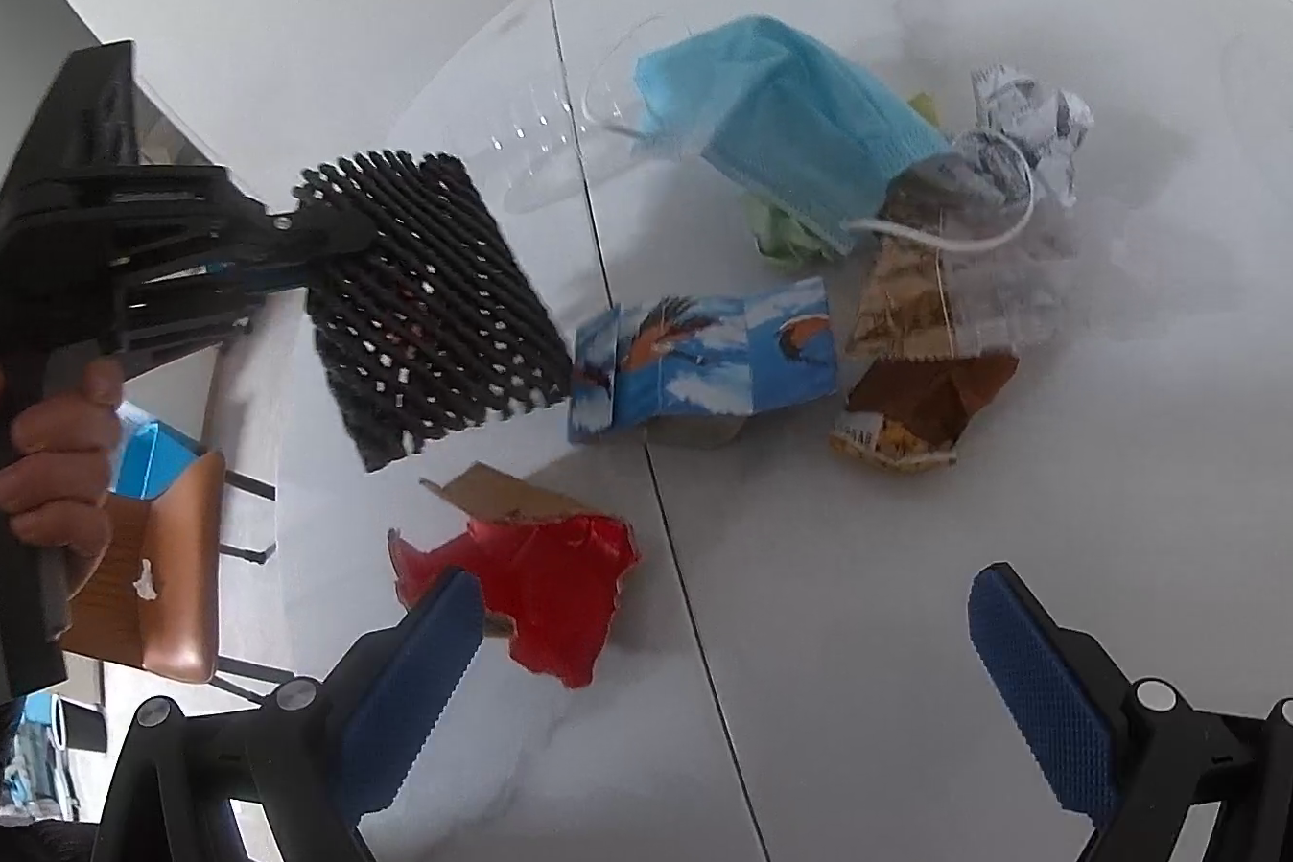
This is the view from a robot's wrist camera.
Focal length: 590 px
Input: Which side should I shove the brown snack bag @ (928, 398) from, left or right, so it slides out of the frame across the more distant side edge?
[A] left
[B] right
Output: B
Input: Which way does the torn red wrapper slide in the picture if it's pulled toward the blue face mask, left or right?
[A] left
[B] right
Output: B
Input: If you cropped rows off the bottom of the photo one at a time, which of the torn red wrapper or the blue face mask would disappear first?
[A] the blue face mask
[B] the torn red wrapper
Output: B
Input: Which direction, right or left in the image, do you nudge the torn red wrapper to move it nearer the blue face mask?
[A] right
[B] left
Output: A
